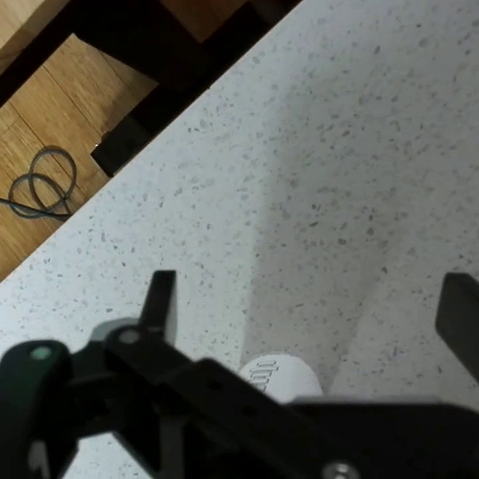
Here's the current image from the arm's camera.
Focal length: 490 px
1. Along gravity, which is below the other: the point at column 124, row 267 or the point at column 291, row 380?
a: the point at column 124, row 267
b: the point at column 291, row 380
a
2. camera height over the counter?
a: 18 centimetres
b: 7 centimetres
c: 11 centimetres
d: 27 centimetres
d
